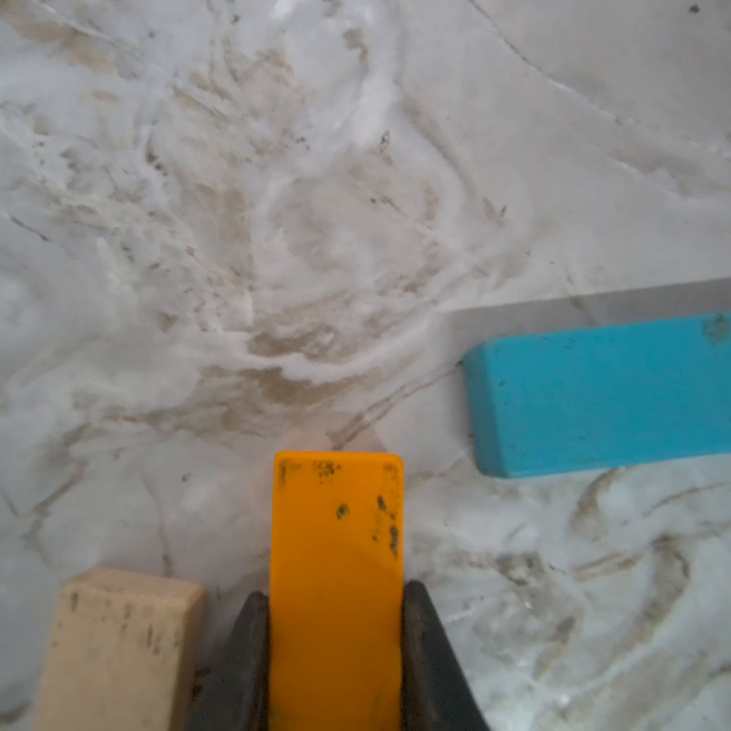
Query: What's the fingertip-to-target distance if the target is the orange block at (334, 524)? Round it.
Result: 1 inch
